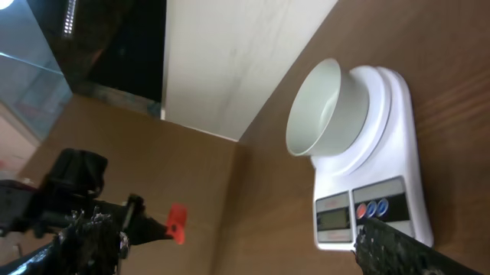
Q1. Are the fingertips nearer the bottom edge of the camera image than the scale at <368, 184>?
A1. yes

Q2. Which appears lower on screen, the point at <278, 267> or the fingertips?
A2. the point at <278, 267>

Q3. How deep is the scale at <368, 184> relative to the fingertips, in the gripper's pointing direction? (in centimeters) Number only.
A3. 14.3

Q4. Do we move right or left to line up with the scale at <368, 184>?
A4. right

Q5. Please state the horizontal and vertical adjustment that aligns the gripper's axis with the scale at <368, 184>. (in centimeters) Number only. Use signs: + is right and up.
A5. [13.0, -8.0]

